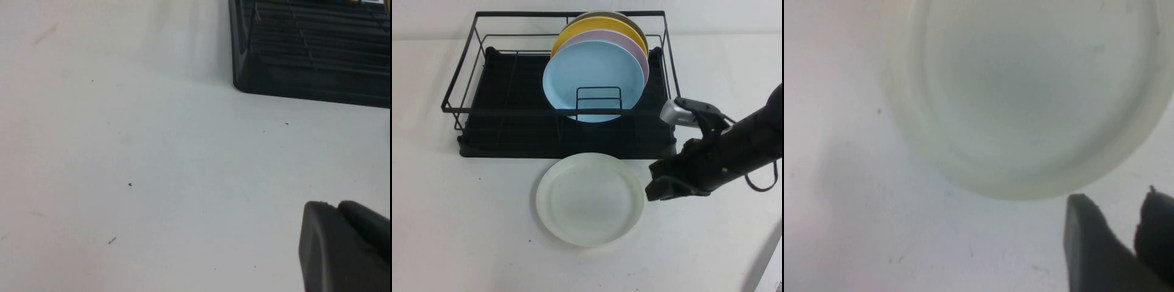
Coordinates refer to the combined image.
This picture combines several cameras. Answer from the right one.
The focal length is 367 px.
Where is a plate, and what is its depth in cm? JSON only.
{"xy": [1028, 92], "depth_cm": 23.3}
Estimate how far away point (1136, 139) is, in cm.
20.5
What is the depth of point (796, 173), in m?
0.364
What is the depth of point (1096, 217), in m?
0.097
